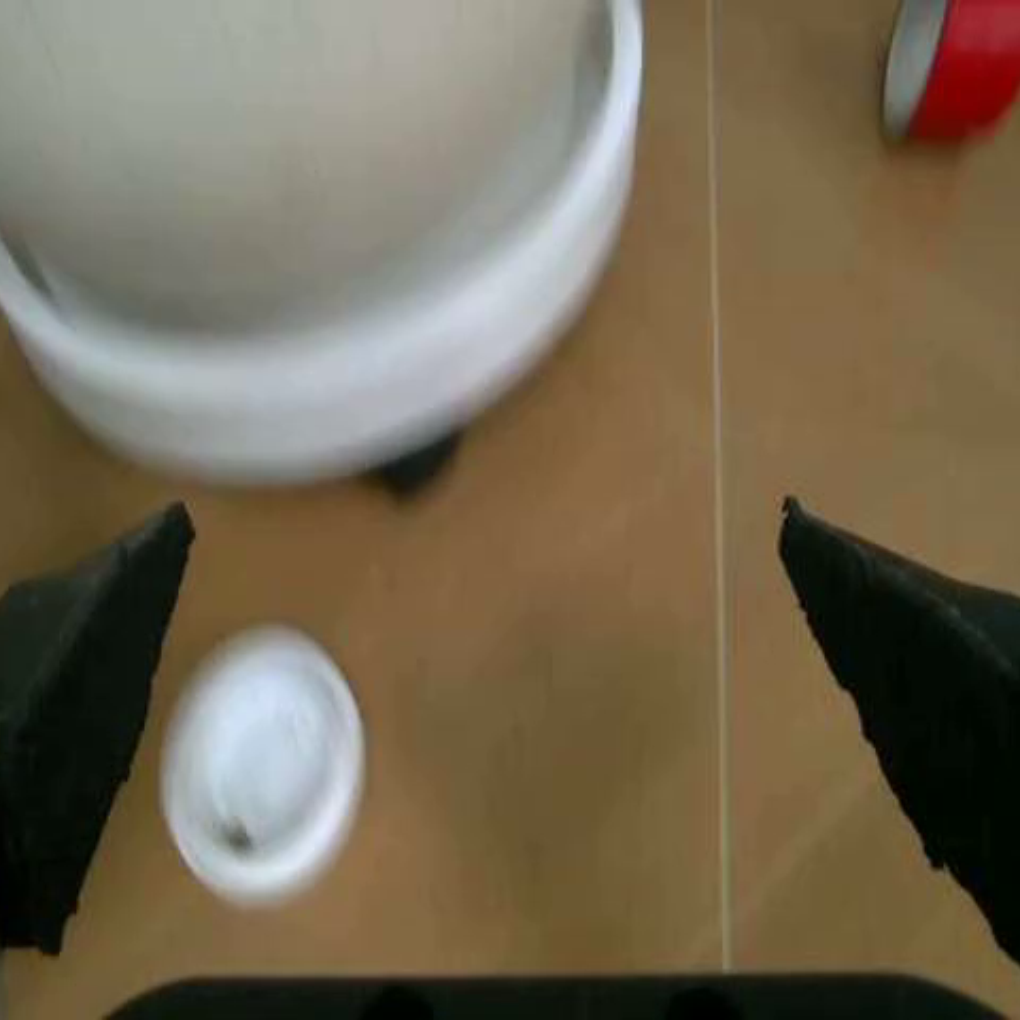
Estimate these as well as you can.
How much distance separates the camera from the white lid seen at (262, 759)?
Roughly 0.333 m.

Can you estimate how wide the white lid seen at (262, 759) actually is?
Maybe 0.099 m.

